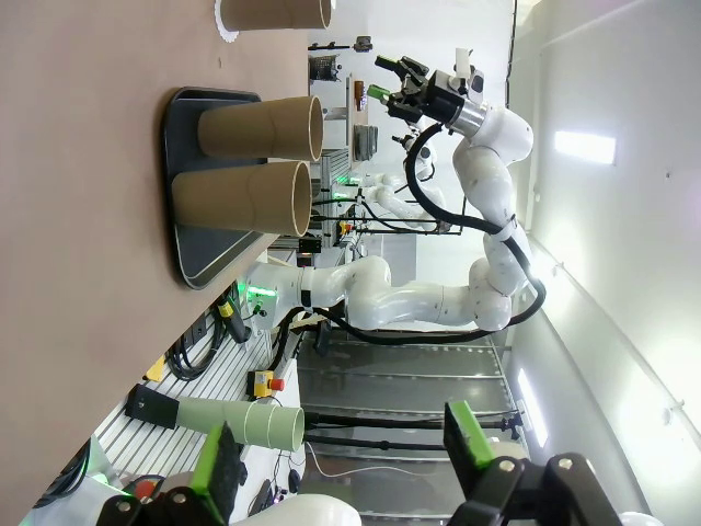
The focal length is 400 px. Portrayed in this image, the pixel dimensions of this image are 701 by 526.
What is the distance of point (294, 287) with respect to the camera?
3.321ft

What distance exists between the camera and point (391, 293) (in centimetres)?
99.1

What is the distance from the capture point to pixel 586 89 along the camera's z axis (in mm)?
2751

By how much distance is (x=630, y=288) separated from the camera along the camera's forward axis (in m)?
2.175

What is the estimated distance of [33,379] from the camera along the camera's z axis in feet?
0.782

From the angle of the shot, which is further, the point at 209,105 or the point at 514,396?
the point at 514,396

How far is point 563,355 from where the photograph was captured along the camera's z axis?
9.739ft

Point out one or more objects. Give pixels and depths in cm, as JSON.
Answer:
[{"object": "cups", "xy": [257, 125], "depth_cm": 44.8}]

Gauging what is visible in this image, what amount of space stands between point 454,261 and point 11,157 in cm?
414.3

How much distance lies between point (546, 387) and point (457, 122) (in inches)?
128.45

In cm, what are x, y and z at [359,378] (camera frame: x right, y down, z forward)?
(16.1, 103.9, 378.1)

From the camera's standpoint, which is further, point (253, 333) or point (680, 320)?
point (680, 320)

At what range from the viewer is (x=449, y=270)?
4.139 metres

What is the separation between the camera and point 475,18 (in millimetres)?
3471

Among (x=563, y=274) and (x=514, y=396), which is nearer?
(x=563, y=274)

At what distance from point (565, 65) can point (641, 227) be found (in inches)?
78.47

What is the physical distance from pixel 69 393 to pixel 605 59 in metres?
3.637

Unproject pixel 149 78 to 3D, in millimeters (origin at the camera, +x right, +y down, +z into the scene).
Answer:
(-214, -214, 367)
